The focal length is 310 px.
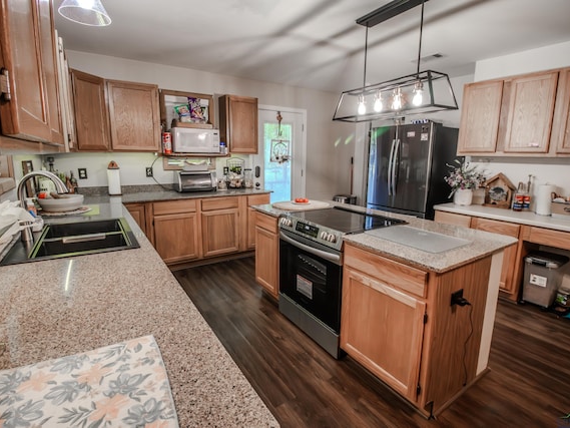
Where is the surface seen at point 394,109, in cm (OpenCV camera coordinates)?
(77, -73, 216)

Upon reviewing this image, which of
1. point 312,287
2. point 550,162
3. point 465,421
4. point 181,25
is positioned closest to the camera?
point 465,421

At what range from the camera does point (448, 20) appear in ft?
8.26

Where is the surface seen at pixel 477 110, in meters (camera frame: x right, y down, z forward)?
(2.07, -1.11, 3.33)

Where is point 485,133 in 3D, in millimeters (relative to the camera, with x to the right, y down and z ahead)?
(2132, -853, 3285)

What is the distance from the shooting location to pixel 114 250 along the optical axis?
1.53 metres

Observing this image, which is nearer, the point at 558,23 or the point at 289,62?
the point at 558,23

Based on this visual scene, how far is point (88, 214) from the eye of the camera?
2.37m

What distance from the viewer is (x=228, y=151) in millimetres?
4068

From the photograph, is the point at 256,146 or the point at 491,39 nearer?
the point at 491,39

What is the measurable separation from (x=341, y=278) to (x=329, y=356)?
0.61 meters

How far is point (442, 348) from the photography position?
1.57 m

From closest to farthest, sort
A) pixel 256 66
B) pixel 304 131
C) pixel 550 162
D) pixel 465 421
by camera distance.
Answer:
pixel 465 421
pixel 550 162
pixel 256 66
pixel 304 131

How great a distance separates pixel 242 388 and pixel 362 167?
5204 mm

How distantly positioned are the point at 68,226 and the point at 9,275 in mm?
915

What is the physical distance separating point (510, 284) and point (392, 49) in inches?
102

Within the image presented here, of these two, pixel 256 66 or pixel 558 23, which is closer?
pixel 558 23

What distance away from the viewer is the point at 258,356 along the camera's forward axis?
7.00ft

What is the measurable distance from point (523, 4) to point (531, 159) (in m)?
1.62

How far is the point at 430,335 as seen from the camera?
4.89 ft

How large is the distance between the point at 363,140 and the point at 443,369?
4338mm

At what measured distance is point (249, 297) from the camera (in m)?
2.99

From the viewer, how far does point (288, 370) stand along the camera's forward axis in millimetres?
2000
